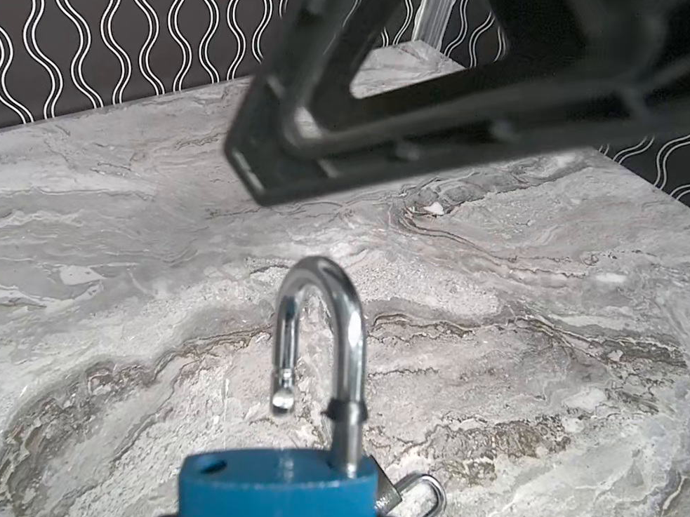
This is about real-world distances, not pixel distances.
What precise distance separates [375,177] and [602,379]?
39.7 centimetres

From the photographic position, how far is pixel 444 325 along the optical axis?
41.3cm

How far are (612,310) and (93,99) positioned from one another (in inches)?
23.71

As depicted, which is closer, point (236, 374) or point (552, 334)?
point (236, 374)

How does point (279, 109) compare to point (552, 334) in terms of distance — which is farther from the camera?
point (552, 334)

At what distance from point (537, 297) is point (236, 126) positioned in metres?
0.424

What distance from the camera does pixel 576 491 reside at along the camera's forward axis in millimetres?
339

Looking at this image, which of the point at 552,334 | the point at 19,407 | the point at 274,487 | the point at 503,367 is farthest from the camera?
the point at 552,334

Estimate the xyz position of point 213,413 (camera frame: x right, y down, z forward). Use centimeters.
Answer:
(-9.3, 10.0, 31.2)

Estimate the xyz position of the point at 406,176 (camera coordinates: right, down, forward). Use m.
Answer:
(0.010, -0.013, 0.084)

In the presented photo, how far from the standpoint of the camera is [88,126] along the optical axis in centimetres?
49.5

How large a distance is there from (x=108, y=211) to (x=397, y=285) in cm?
27.5

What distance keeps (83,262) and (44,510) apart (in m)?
0.189

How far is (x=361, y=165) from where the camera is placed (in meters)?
0.085

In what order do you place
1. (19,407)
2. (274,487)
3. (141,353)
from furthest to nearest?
(141,353)
(19,407)
(274,487)

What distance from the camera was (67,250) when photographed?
37.5 cm

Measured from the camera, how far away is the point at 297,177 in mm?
89

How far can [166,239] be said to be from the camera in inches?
16.15

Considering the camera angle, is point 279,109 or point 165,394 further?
point 165,394

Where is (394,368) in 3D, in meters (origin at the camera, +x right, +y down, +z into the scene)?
(0.035, 0.081, 0.372)

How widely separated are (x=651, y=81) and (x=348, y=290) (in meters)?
0.054

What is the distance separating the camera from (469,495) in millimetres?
318

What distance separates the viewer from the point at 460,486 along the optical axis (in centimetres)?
32.1
